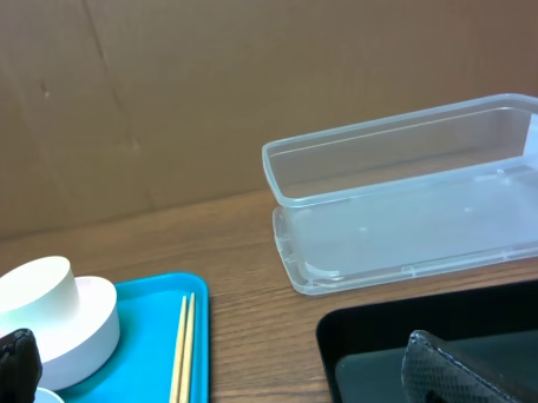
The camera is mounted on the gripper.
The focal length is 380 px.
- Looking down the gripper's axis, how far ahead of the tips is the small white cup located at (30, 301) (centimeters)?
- 17.9 cm
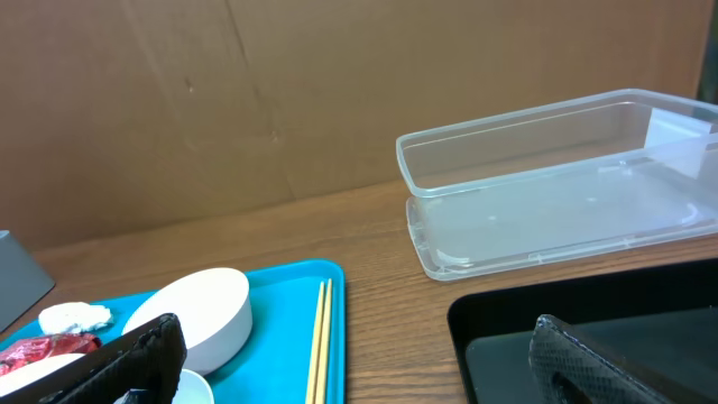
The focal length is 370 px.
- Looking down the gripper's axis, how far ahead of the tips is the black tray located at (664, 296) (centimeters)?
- 15.6 cm
